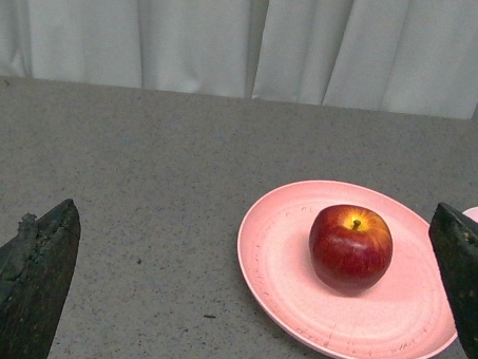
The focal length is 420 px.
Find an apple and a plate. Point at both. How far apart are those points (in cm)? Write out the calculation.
Apple: at (350, 237), depth: about 38.7 cm
Plate: at (397, 324), depth: about 39.4 cm
Offset across the image: about 9.7 cm
Depth offset = 39.4 - 38.7 = 0.7 cm
Total distance = sqrt(offset across the image^2 + depth offset^2) = sqrt(9.7^2 + 0.7^2) = 9.7 cm
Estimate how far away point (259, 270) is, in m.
0.435
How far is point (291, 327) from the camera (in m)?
0.381
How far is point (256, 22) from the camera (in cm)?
70.7
